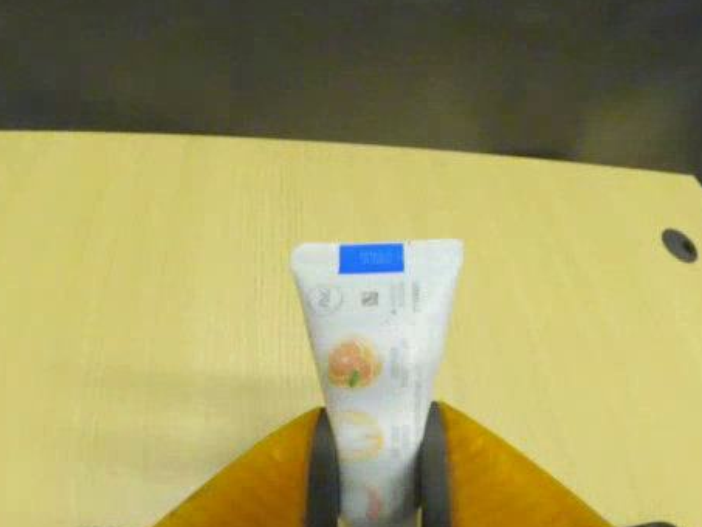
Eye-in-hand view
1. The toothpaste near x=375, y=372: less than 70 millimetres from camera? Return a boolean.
False
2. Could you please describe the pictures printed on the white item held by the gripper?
Orange citrus fruit
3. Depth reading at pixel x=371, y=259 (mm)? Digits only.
126
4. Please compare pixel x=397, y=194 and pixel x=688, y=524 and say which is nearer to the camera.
pixel x=688, y=524
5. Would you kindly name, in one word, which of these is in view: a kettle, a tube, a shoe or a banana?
Tube
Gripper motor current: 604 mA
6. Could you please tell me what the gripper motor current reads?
604 mA
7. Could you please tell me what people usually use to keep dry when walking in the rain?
An umbrella
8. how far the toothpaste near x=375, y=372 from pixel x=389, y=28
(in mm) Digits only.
373
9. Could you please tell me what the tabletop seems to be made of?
Wood or wood laminate
